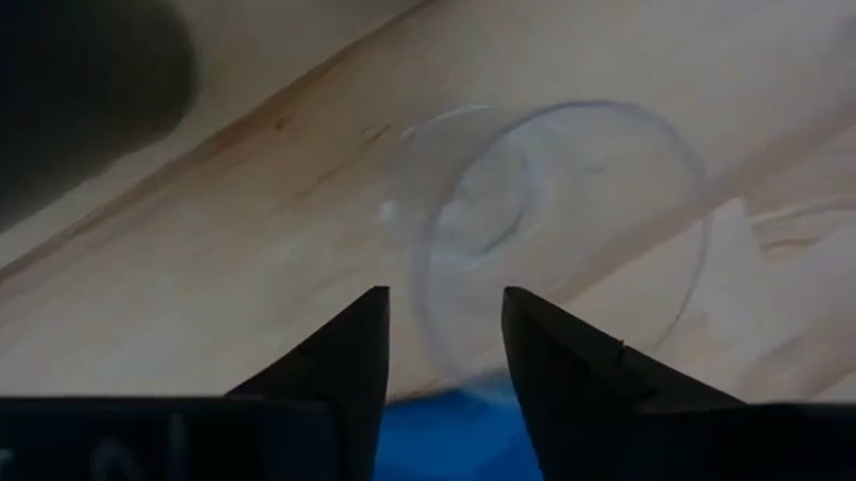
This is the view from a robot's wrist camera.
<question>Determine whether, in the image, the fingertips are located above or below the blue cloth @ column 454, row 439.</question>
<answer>above</answer>
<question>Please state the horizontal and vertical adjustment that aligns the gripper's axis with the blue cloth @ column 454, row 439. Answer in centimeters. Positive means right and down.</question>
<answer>[1.3, 11.3]</answer>
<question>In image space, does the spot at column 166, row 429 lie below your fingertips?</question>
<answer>yes</answer>
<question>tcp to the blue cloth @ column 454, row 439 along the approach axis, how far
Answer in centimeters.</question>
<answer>7.5</answer>
